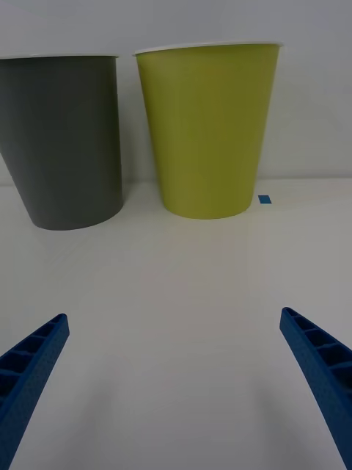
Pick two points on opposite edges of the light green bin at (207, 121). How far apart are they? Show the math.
Actual size: about 22.6 cm
Edges: (207, 45), (213, 217)
Apparent size = sqrt((213 - 207)^2 + (217 - 45)^2) = 172 px
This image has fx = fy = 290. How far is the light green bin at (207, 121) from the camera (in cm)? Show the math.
Depth = focal length * actual size / apparent size = 290 * 22.6 / 172 = 38.1 cm
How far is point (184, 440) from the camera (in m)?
0.183
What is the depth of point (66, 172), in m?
0.396
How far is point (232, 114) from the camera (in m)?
0.369
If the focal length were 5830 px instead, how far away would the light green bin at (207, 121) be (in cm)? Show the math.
Depth = focal length * actual size / apparent size = 5830 * 22.6 / 172 = 766.0 cm
